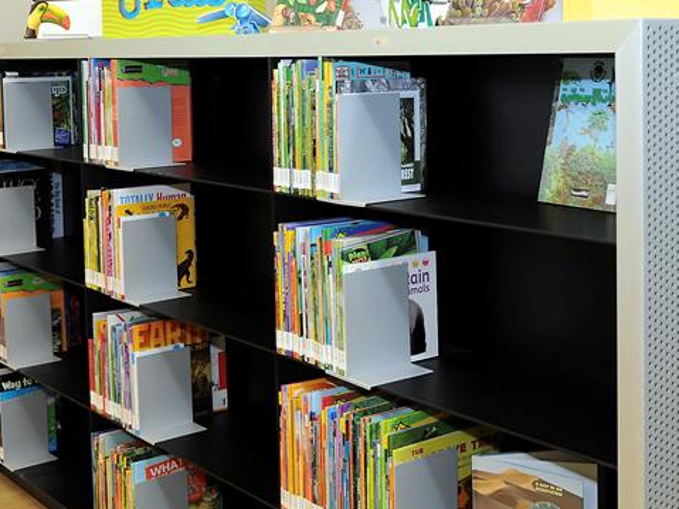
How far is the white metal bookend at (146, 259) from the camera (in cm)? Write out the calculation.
Edge pixels: (144, 214), (152, 303)
Physical size ≈ 27.1 cm
Size in the image = √((152 - 144)² + (303 - 214)²) = 89 px
Focal length ≈ 1190 px
Depth = focal length · physical size / size in the image = 1190 · 27.1 / 89 = 362.3 cm
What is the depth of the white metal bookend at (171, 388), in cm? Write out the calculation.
Edge pixels: (166, 346), (166, 441)
Physical size ≈ 28.6 cm
Size in the image = 441 - 346 = 95 px
Depth = focal length · physical size / size in the image = 1190 · 28.6 / 95 = 358.3 cm
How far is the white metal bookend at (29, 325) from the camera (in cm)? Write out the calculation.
Edge pixels: (28, 292), (28, 368)
Physical size ≈ 28.4 cm
Size in the image = 368 - 292 = 76 px
Depth = focal length · physical size / size in the image = 1190 · 28.4 / 76 = 444.7 cm
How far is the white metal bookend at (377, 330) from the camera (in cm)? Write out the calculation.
Edge pixels: (383, 260), (383, 385)
Physical size ≈ 28.7 cm
Size in the image = 385 - 260 = 125 px
Depth = focal length · physical size / size in the image = 1190 · 28.7 / 125 = 273.2 cm
